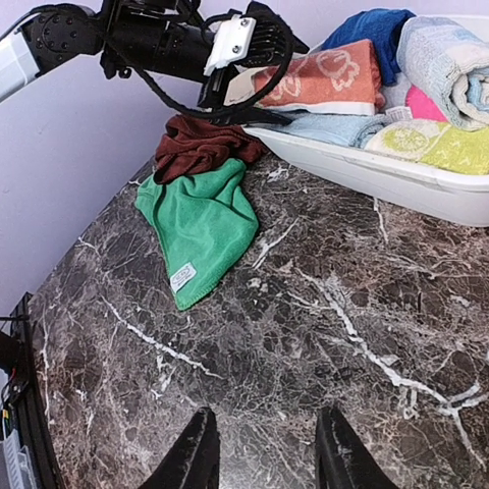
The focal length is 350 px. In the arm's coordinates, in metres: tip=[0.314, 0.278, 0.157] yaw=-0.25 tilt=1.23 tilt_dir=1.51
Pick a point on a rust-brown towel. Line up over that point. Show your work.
Rust-brown towel: at (195, 147)
Where the gripper would land: (373, 461)
Error right in the image ≈ -0.152 m
Error up in the image ≈ 0.380 m
Image right, in the arm's axes = (cos(yaw), sin(yaw)) = (cos(-0.25), sin(-0.25)) = (0.969, -0.247)
Image up, in the arm's axes = (-sin(yaw), cos(yaw)) = (0.247, 0.969)
Move = error right × image right + error up × image up = -0.152 × (0.969, -0.247) + 0.380 × (0.247, 0.969) = (-0.053, 0.406) m
Goal = tip + move = (0.314, 0.278) + (-0.053, 0.406) = (0.261, 0.684) m
Distance to move = √((-0.053)² + 0.406²) = 0.409 m
Lined up already (within 0.02 m)? 0.409 ≥ 0.02, so no
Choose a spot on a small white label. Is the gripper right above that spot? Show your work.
Small white label: at (185, 274)
Where the gripper would land: (373, 461)
Error right in the image ≈ -0.181 m
Error up in the image ≈ 0.218 m
Image right, in the arm's axes = (cos(yaw), sin(yaw)) = (cos(-0.25), sin(-0.25)) = (0.969, -0.247)
Image up, in the arm's axes = (-sin(yaw), cos(yaw)) = (0.247, 0.969)
Move = error right × image right + error up × image up = -0.181 × (0.969, -0.247) + 0.218 × (0.247, 0.969) = (-0.122, 0.256) m
Goal = tip + move = (0.314, 0.278) + (-0.122, 0.256) = (0.192, 0.534) m
Distance to move = √((-0.122)² + 0.256²) = 0.284 m
Lined up (within 0.02 m)? 0.284 ≥ 0.02, so no
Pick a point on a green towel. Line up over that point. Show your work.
Green towel: at (204, 219)
Where the gripper would land: (373, 461)
Error right in the image ≈ -0.152 m
Error up in the image ≈ 0.279 m
Image right, in the arm's axes = (cos(yaw), sin(yaw)) = (cos(-0.25), sin(-0.25)) = (0.969, -0.247)
Image up, in the arm's axes = (-sin(yaw), cos(yaw)) = (0.247, 0.969)
Move = error right × image right + error up × image up = -0.152 × (0.969, -0.247) + 0.279 × (0.247, 0.969) = (-0.078, 0.308) m
Goal = tip + move = (0.314, 0.278) + (-0.078, 0.308) = (0.236, 0.586) m
Distance to move = √((-0.078)² + 0.308²) = 0.318 m
Lined up already (within 0.02 m)? 0.318 ≥ 0.02, so no
